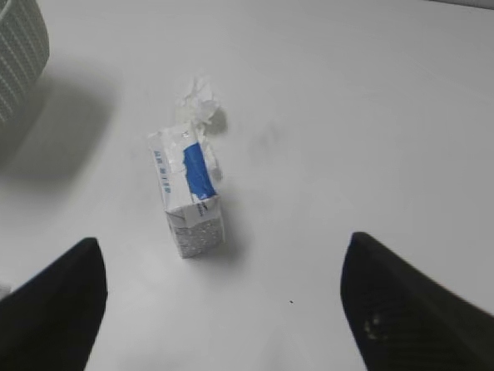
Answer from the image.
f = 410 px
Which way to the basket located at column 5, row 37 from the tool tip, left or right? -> left
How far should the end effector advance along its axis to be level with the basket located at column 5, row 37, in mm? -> 215 millimeters
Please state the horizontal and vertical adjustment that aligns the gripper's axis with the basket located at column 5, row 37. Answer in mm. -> left: 153 millimeters, up: 48 millimeters
